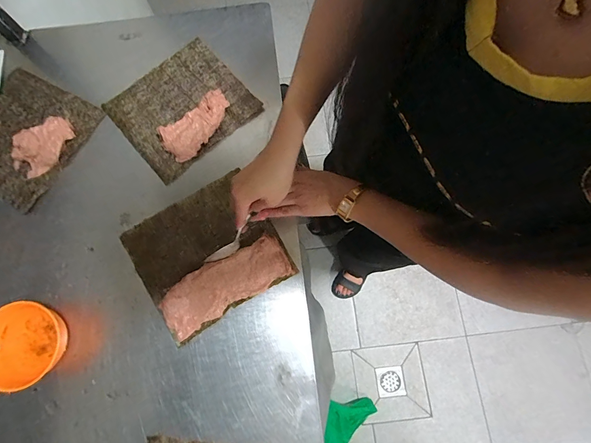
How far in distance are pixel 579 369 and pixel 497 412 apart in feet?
1.098

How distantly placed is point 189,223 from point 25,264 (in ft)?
0.821

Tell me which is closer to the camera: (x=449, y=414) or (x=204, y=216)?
(x=204, y=216)

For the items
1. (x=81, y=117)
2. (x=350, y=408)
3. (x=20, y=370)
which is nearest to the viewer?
(x=20, y=370)

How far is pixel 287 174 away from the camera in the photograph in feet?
1.225

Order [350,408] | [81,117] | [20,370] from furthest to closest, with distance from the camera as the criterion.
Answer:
1. [350,408]
2. [81,117]
3. [20,370]

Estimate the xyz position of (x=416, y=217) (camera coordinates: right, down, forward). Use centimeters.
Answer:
(14.1, -0.5, 37.4)

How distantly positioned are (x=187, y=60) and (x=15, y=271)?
425mm

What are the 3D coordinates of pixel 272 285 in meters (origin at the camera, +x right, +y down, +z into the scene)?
(-0.032, 0.092, 0.460)

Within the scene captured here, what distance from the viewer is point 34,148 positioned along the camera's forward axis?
48.9cm

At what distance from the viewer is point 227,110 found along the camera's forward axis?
526 mm

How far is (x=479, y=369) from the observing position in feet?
3.879

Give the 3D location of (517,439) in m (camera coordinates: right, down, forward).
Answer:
(0.779, 0.766, 1.127)

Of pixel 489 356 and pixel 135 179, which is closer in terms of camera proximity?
pixel 135 179

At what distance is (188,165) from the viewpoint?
0.507 m

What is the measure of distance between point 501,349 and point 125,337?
4.208ft

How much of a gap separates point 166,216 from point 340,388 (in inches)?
38.33

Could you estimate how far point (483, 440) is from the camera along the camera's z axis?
1126 millimetres

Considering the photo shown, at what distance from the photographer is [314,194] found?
45.9cm

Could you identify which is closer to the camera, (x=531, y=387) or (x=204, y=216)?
(x=204, y=216)

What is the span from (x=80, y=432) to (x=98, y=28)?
647 millimetres

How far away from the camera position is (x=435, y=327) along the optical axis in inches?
48.00

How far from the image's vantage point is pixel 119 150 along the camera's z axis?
0.524m
